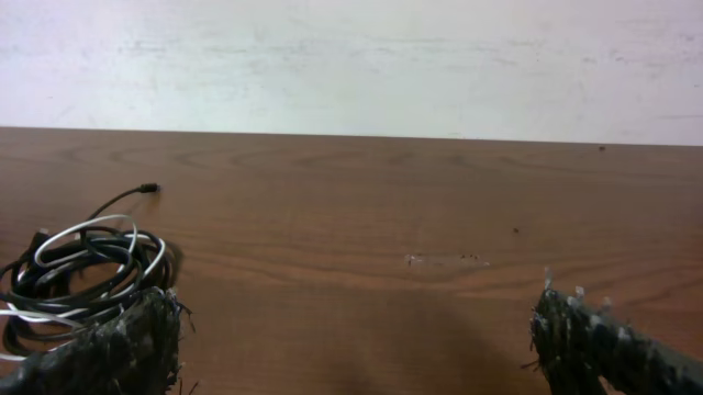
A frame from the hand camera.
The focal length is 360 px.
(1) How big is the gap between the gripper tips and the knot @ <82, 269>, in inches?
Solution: That's about 14.0 in.
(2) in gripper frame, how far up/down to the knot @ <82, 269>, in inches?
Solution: Go 5.3 in down.
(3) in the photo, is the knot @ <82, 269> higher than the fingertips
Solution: Yes.
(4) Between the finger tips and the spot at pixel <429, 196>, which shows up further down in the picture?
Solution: In the picture, the finger tips appear further down.
